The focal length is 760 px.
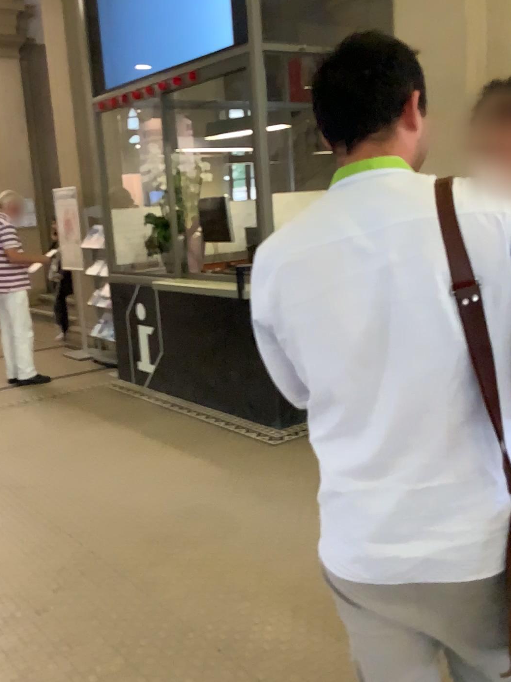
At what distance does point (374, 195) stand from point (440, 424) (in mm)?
394

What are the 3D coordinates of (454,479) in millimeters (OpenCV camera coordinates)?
(336, 233, 1294)

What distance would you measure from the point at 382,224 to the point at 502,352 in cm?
28

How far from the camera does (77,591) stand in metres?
3.14

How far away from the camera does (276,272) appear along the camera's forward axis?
1347 mm

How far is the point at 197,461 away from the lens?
4.68 metres

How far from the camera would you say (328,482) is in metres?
1.42

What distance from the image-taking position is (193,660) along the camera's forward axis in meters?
2.62

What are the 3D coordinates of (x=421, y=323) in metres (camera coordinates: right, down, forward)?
(0.26, -0.03, 1.22)

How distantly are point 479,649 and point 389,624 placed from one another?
0.20m

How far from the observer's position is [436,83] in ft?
14.9

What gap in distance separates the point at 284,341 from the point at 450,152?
12.0ft

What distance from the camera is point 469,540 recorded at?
4.31 feet

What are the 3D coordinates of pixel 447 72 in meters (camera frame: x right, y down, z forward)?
(1.13, -1.58, 4.53)

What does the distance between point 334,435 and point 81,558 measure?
7.92 feet

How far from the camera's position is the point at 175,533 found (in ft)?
12.0

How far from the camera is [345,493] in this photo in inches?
53.8
